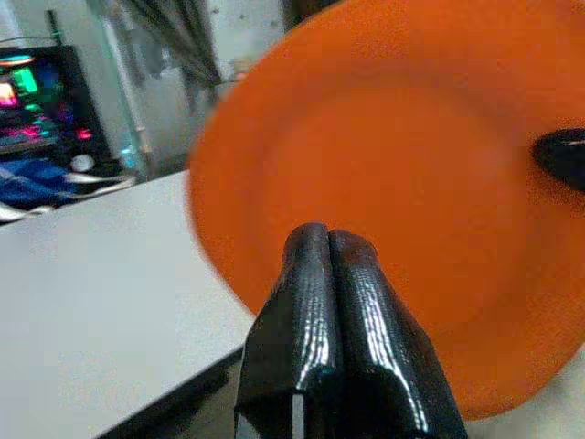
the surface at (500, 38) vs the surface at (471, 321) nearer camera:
the surface at (500, 38)
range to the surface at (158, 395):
12 inches
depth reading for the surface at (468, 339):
7 inches
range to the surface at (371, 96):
7 inches
